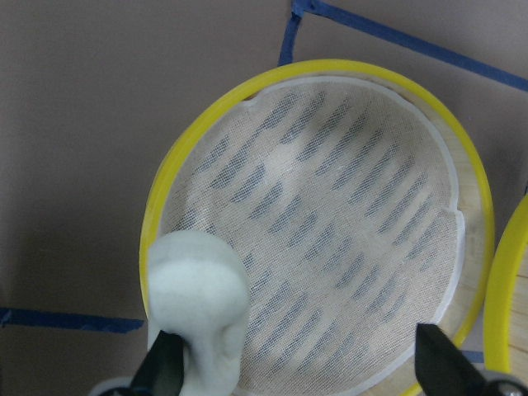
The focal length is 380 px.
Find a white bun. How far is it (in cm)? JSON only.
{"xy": [198, 304], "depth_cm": 15.4}
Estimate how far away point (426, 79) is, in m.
0.294
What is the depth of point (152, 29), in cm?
23.9
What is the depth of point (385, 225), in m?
0.269
